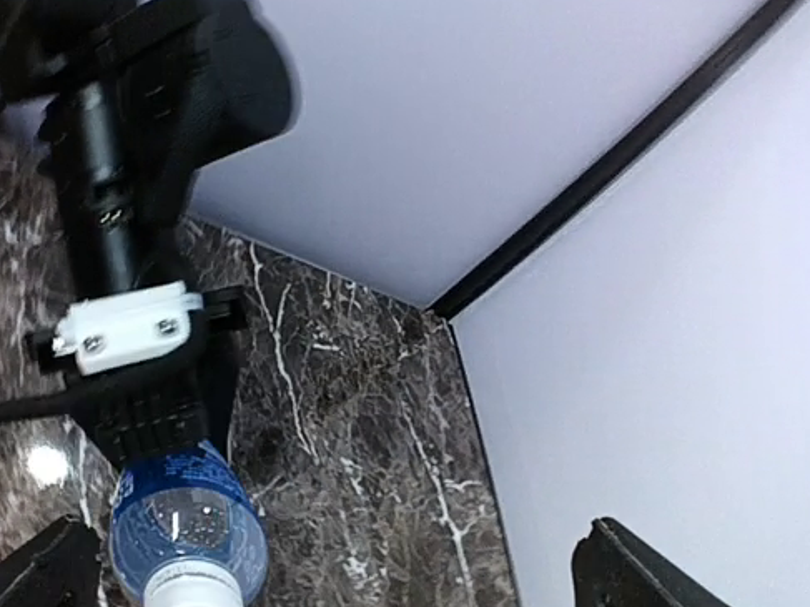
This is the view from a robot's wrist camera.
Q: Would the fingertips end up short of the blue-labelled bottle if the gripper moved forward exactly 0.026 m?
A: Yes
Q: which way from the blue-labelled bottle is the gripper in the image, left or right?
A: Right
